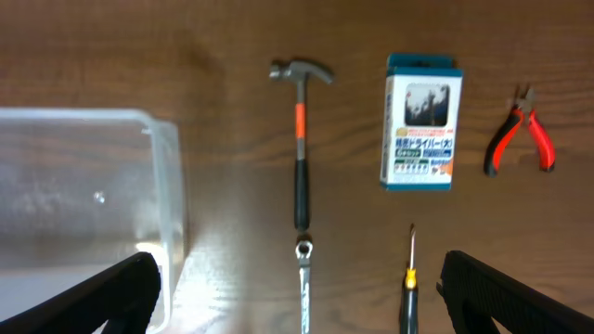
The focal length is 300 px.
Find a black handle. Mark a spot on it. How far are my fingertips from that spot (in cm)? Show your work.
Where the fingertips would meet: pixel (293, 276), depth ≈ 9.5 cm
Black handle: pixel (302, 177), depth ≈ 33.3 cm
Forward = object depth − fingertip depth = 33.3 − 9.5 = 23.8 cm
Right of the fingertips ≈ 0.9 cm
Down from the fingertips ≈ -2.2 cm
Straight-line distance = √(forward² + right² + down²) = √(23.8² + 0.9² + (-2.2)²) = 23.9 cm
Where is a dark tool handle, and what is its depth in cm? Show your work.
Location: (510, 126)
Edges: (485, 174), (518, 108)
Size in pixels = √((518 − 485)² + (174 − 108)²) = 74 px
True size ≈ 8.4 cm
Distance from the camera = focal length × true size ÷ size in pixels = 300 × 8.4 ÷ 74 = 34.1 cm
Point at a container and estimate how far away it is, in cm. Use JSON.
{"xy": [91, 193], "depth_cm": 32.1}
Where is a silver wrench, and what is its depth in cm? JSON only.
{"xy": [303, 247], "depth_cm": 35.2}
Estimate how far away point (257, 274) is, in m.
0.354
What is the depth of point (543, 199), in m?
0.377
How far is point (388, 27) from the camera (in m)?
0.325
